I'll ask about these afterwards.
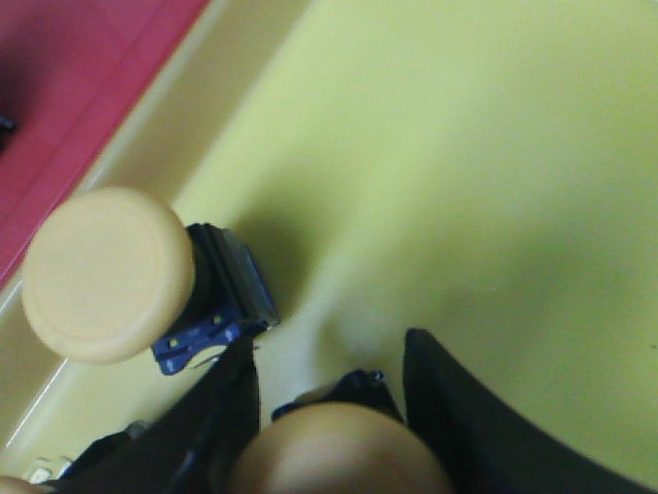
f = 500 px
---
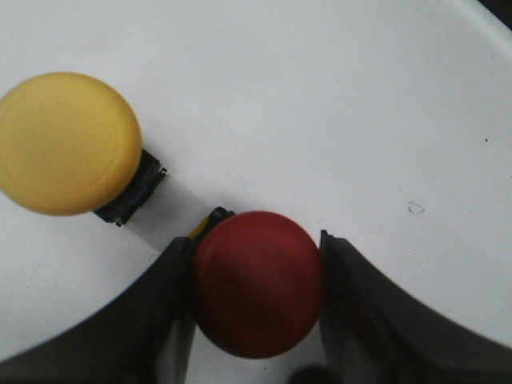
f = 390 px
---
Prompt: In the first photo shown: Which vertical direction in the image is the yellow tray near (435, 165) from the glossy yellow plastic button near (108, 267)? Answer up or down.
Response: up

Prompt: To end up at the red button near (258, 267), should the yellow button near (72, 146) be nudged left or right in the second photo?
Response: right

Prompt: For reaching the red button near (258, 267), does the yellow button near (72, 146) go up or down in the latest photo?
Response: down

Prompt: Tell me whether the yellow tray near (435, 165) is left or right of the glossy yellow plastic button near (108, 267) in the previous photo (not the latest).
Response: right

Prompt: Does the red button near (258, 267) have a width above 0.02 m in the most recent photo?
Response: yes

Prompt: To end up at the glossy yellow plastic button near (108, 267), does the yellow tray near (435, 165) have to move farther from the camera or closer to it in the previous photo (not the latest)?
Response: closer

